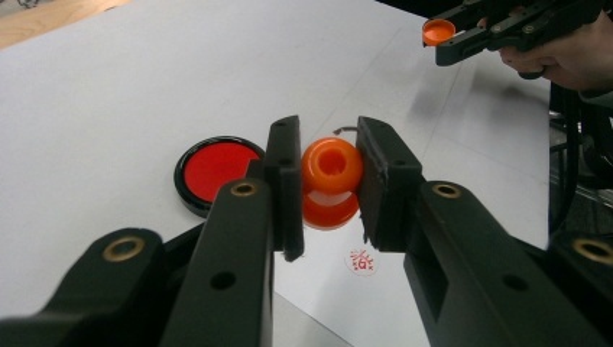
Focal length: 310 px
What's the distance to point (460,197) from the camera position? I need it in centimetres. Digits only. 6.9
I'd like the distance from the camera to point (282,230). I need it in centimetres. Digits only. 7.9
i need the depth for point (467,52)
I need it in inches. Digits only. 10.4
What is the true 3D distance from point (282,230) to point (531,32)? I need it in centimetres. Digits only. 27.2
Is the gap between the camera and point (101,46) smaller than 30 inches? yes
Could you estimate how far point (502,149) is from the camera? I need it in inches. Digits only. 11.8
